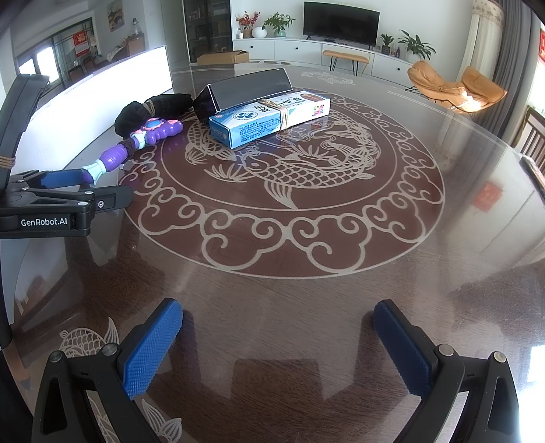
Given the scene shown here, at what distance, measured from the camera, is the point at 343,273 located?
12.5 centimetres

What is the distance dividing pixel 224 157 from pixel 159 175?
63mm

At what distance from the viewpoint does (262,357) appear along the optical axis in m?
0.096

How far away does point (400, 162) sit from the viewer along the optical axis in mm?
198

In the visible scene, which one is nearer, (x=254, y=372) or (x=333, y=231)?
(x=254, y=372)

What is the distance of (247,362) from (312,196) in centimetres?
11.9

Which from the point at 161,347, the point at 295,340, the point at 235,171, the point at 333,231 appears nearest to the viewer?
the point at 161,347

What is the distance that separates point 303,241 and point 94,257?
0.156 metres

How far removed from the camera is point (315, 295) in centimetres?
11.7

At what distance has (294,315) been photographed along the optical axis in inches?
4.33

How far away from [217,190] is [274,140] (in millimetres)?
83

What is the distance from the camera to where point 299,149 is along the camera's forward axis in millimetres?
205

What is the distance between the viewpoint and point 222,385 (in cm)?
8.6

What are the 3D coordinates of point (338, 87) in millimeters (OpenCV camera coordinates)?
(119, -248, 351)

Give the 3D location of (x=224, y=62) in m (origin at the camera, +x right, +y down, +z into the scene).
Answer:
(-0.599, -1.998, 2.284)

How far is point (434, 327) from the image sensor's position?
0.321 ft

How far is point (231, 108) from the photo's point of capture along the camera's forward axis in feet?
0.686

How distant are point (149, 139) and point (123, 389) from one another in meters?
0.231

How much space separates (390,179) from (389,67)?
8.840ft

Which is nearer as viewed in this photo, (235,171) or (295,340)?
(295,340)

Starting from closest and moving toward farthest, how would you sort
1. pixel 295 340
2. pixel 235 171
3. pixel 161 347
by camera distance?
1. pixel 161 347
2. pixel 295 340
3. pixel 235 171

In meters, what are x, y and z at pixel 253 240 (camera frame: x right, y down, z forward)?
(-0.012, 0.012, 0.141)
